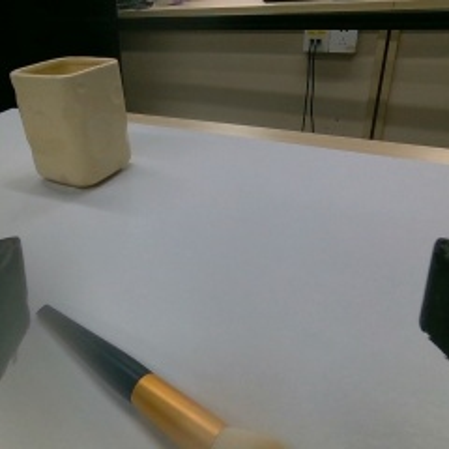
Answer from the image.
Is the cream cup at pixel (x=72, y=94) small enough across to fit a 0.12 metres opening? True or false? true
